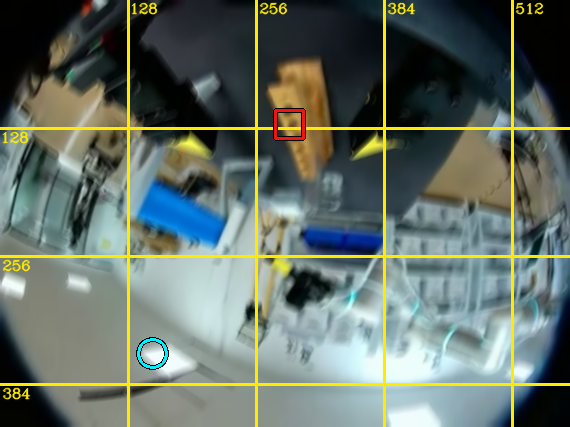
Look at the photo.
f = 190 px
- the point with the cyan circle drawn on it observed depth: 154.8 cm
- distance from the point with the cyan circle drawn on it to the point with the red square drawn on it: 287.1 cm
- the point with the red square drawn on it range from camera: 26.6 cm
